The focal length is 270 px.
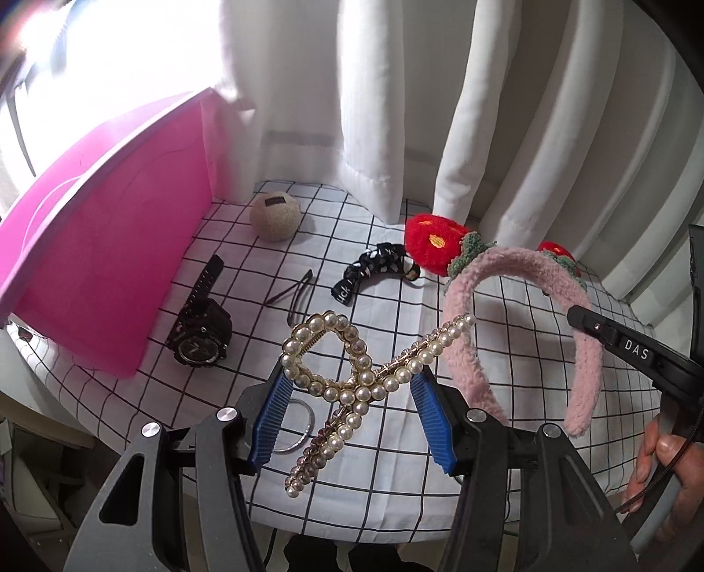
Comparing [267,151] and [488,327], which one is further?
[267,151]

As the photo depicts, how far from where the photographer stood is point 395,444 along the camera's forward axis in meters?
0.21

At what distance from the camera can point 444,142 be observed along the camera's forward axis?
0.32 meters

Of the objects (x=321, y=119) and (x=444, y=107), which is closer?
(x=444, y=107)

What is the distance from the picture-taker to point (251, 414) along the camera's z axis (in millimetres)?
76

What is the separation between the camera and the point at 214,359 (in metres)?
0.22

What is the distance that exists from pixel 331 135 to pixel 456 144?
0.19 m

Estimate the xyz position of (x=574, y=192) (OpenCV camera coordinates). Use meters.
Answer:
(0.340, -0.156, 0.286)

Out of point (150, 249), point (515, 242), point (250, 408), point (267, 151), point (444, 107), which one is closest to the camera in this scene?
point (250, 408)

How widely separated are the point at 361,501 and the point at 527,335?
0.868 ft

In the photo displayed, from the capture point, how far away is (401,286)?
0.31 metres

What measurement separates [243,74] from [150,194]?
18.4 centimetres

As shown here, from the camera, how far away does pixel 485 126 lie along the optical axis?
0.710 feet

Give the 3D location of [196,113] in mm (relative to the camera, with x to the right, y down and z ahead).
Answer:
(-192, -224, 236)

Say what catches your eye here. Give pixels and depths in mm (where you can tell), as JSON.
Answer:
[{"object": "beige ball", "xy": [276, 216], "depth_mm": 304}, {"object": "black patterned scrunchie", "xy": [379, 269], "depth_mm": 306}, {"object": "silver bangle", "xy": [304, 427]}, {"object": "pink box", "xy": [110, 247]}, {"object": "black watch", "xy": [203, 339], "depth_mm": 205}, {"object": "headband", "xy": [585, 352]}]

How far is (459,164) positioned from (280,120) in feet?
0.88

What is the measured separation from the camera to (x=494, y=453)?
5.6 centimetres

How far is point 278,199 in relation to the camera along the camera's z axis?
0.32m
